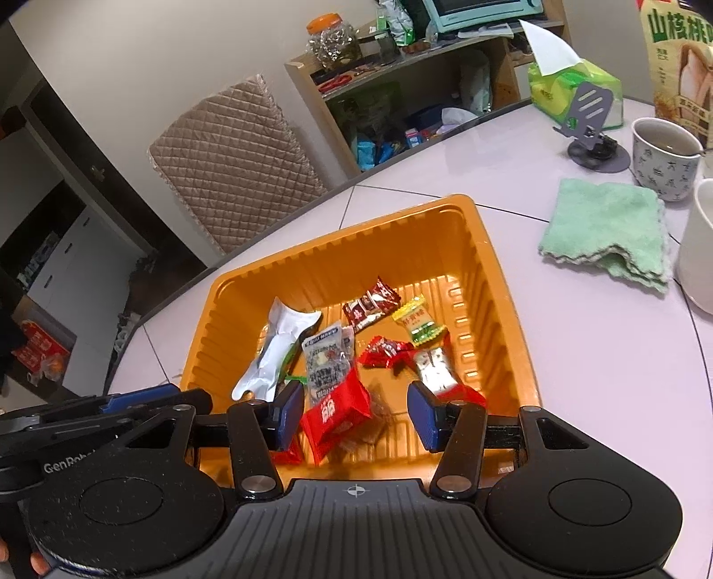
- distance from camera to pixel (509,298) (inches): 7.4
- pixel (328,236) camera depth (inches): 11.8
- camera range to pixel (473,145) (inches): 16.4
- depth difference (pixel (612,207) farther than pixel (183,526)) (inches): 7.5
